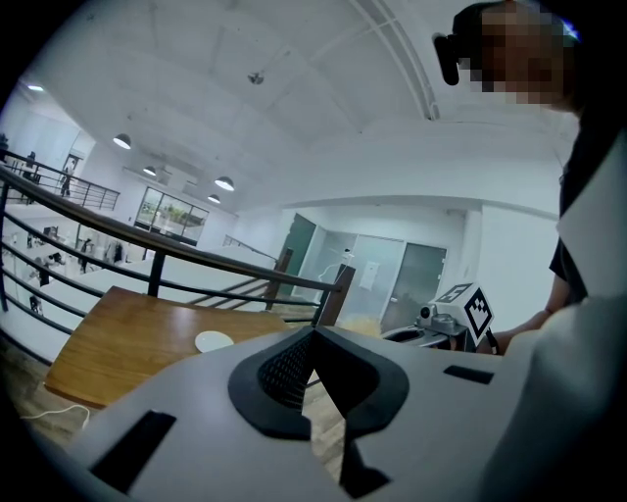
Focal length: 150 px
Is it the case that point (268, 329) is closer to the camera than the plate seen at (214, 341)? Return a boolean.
False
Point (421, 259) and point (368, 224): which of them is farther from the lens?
Point (368, 224)
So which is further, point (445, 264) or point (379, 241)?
Point (379, 241)
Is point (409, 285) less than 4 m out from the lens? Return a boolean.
True
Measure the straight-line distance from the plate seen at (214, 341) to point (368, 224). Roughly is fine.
About 4.1 m
